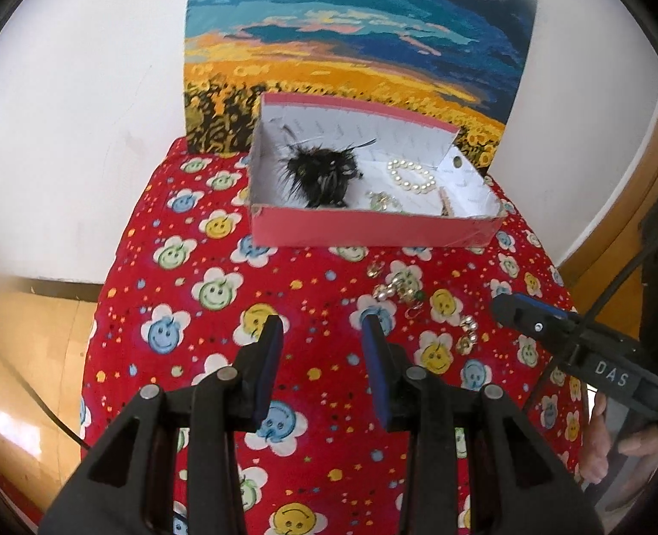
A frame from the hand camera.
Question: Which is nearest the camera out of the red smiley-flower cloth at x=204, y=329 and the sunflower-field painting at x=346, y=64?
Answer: The red smiley-flower cloth.

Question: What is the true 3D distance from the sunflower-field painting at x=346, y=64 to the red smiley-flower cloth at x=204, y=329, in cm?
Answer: Roughly 32.0 cm.

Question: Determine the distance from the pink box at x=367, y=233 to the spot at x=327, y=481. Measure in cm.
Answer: Roughly 19.5 cm.

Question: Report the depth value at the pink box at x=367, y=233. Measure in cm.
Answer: Roughly 22.6 cm.

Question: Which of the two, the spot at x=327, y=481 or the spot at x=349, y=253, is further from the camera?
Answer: The spot at x=349, y=253.

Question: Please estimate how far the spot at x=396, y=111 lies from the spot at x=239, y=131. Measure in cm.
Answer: Roughly 20.3 cm.

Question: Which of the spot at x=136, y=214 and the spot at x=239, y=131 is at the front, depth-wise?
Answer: The spot at x=136, y=214.

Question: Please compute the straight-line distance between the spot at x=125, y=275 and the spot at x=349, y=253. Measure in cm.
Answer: Roughly 20.3 cm.

